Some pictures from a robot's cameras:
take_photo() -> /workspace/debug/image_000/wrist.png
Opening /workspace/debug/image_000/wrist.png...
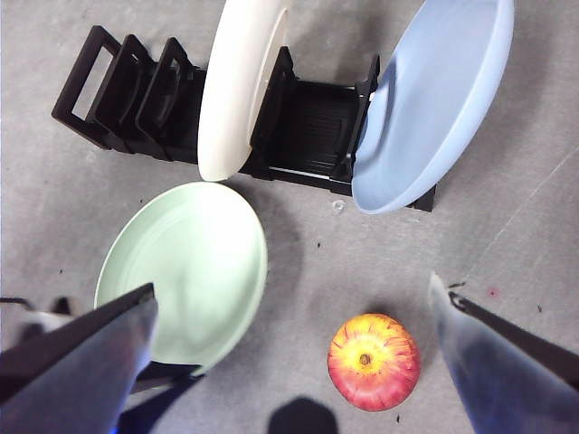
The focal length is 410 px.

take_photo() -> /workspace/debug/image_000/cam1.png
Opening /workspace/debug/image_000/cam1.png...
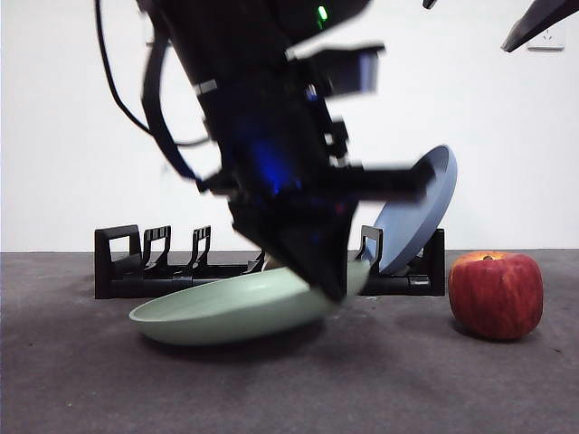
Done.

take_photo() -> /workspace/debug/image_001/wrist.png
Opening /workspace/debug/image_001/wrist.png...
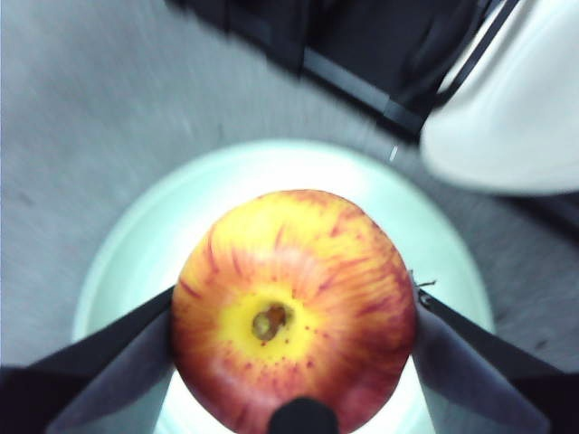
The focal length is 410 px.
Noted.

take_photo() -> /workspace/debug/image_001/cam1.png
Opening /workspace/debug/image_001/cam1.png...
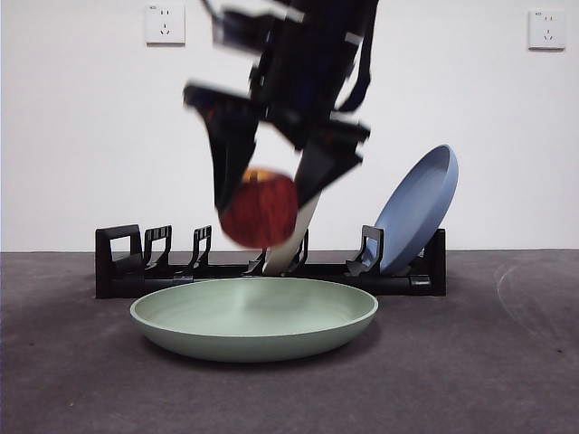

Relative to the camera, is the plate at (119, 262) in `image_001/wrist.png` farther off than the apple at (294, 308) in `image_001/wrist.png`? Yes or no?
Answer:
Yes.
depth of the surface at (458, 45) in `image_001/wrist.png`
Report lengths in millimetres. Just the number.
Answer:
243
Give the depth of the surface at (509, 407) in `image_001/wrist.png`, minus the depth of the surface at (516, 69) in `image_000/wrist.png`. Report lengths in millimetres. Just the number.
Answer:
-325
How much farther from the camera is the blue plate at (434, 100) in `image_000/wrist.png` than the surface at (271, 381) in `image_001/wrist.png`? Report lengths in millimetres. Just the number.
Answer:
218
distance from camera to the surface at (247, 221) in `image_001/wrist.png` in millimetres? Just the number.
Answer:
103
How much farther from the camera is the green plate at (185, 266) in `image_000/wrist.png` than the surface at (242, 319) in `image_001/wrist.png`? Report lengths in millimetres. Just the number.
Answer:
329
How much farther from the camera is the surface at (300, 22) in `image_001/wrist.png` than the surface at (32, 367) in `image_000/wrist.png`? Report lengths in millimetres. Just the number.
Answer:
134
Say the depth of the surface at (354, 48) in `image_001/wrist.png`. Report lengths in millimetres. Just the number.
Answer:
254
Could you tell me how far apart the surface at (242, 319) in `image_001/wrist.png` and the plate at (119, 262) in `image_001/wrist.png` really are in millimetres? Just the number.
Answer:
136
